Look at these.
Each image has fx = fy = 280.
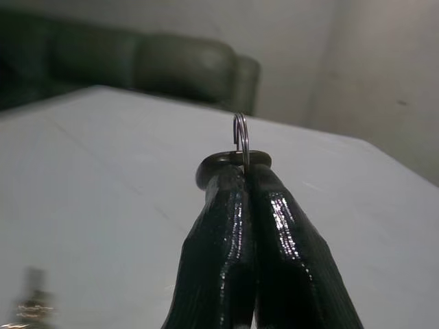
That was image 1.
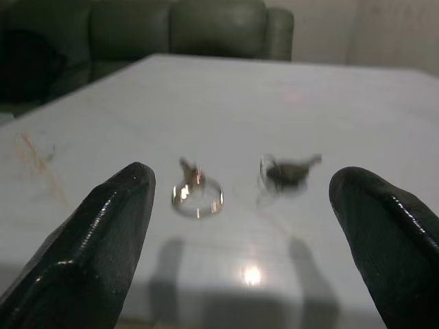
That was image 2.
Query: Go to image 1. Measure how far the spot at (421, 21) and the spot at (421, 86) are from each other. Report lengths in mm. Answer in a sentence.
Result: distance from the spot at (421, 21) to the spot at (421, 86) is roughly 203 millimetres
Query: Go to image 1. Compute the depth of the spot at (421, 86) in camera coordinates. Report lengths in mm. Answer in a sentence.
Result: Along the camera's viewing axis, the spot at (421, 86) is 795 millimetres out.
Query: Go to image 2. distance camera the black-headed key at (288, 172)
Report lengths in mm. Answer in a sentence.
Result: Seen from the camera, the black-headed key at (288, 172) lies at a depth of 254 millimetres.
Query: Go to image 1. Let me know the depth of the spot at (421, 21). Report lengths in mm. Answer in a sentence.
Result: The z-distance from the camera to the spot at (421, 21) is 824 millimetres.
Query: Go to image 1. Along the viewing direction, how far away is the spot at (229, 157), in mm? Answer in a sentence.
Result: The distance between the lens and the spot at (229, 157) is 106 millimetres.
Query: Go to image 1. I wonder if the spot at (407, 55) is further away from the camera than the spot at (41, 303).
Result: Yes
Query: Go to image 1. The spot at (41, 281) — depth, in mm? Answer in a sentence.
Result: The picture puts the spot at (41, 281) at a depth of 188 millimetres.
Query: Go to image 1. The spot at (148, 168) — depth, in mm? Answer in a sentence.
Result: The spot at (148, 168) is at a depth of 380 millimetres.
